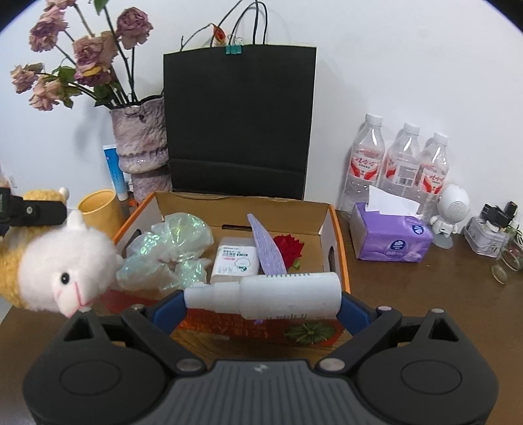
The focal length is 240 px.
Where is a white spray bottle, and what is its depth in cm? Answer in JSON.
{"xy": [271, 294], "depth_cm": 12.4}
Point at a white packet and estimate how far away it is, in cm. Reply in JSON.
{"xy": [235, 262], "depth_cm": 33.1}
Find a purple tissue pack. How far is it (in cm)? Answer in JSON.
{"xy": [389, 235], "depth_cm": 35.8}
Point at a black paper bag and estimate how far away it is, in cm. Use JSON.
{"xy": [240, 121], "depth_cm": 34.7}
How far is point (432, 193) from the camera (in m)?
0.393
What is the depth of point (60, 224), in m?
0.125
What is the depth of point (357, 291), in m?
0.347
